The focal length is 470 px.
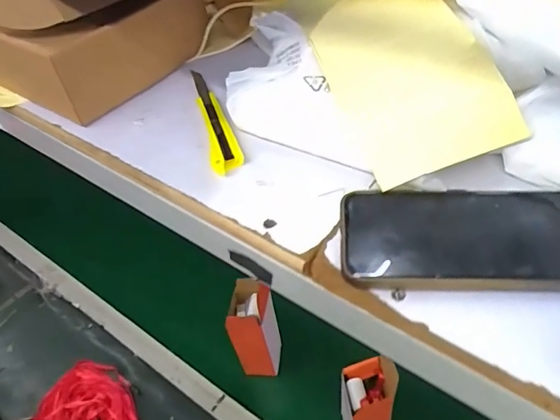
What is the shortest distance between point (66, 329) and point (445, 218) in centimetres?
81.5

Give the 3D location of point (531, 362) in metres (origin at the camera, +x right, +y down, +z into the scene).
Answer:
(0.130, 0.079, 0.236)

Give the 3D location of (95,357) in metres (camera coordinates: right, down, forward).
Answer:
(-0.339, 0.271, 0.867)

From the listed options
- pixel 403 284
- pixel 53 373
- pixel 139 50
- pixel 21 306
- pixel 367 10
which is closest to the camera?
pixel 403 284

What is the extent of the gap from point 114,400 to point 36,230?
19.66 inches

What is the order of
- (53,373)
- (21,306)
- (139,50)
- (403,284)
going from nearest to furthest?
(403,284) < (139,50) < (53,373) < (21,306)

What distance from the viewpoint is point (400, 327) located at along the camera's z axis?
0.883 ft

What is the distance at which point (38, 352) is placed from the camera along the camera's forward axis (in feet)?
2.90

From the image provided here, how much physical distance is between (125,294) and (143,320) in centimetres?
7.1

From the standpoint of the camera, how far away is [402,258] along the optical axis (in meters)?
0.28

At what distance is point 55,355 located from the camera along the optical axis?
876mm

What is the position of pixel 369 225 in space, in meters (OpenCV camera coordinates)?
(0.058, 0.010, 0.299)

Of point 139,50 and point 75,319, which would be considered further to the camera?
point 75,319

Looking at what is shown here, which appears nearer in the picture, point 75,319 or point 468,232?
point 468,232

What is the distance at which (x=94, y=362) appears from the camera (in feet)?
2.77

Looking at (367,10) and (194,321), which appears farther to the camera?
(194,321)

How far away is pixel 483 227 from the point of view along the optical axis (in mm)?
288

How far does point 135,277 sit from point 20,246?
0.909 ft

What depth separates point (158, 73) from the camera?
47.5cm

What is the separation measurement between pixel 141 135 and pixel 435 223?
256mm

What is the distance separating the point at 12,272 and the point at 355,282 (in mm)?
975

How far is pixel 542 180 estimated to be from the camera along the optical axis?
12.18 inches

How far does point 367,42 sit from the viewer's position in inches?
15.01
